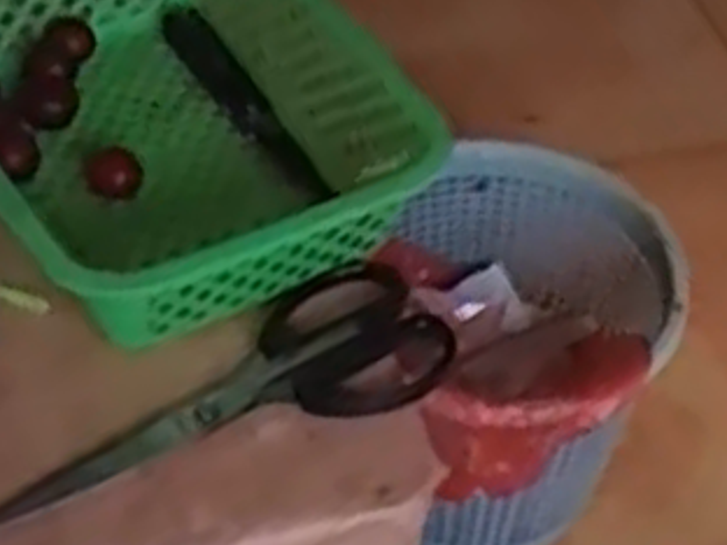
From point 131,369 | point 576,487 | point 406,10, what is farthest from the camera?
point 406,10

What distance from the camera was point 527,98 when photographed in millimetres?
1490

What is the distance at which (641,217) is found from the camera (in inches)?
41.11

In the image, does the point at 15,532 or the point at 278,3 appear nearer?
the point at 15,532

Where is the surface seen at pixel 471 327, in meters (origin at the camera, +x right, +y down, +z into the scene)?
(0.075, 0.038, 1.054)

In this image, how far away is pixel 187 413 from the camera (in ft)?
2.033

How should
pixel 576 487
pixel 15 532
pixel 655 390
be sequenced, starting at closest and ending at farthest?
pixel 15 532
pixel 576 487
pixel 655 390

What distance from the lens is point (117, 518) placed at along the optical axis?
59.0 centimetres

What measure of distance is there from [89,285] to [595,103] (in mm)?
968

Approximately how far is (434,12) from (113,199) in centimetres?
82.7

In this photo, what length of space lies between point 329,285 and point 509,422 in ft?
0.867

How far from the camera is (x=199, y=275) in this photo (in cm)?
60.4

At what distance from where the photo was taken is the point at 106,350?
2.124 ft

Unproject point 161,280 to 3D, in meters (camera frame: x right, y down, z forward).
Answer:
(-0.076, 0.003, 0.595)

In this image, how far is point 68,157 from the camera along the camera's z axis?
0.712 m

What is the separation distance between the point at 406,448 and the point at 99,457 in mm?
118

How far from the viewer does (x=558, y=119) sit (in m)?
1.497

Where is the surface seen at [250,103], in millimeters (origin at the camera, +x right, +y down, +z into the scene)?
(-55, -82, 745)

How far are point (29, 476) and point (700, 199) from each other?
2.841 ft

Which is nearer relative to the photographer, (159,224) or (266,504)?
(266,504)

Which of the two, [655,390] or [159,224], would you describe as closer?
[159,224]

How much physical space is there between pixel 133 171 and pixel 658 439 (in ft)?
1.977

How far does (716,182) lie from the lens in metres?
1.358
